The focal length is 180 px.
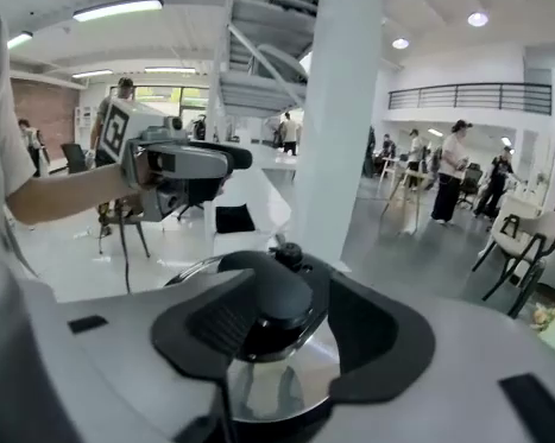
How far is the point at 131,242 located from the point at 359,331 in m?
2.295

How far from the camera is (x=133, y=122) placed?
15.4 centimetres

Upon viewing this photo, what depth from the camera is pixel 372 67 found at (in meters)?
0.522

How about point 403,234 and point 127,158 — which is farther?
point 403,234

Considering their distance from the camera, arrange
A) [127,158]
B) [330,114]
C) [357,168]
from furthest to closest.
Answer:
1. [357,168]
2. [330,114]
3. [127,158]

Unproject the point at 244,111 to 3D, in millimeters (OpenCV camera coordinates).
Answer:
(-390, -1197, 1725)

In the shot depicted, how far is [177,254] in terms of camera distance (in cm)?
170.5

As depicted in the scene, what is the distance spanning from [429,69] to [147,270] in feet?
27.149

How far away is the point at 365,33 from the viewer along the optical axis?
0.441 m

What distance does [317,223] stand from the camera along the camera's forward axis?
0.825 m

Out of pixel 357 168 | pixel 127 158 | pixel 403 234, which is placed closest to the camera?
pixel 127 158

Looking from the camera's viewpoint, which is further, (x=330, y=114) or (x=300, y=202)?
(x=300, y=202)

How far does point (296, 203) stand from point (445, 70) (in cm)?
693.5

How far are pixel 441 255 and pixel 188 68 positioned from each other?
5.790 m

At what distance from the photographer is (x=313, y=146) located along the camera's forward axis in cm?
69.1

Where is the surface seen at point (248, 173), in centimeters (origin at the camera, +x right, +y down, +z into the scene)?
(-36.8, -59.3, 220.7)

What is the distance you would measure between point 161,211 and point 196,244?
72.61 inches

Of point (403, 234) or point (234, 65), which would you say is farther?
point (403, 234)

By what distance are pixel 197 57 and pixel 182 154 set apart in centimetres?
445.9

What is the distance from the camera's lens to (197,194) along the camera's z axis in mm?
255

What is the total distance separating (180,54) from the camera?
2512 millimetres

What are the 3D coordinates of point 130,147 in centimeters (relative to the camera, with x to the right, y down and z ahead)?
(-16.0, -7.0, 15.3)

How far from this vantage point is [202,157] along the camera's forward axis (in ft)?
0.506
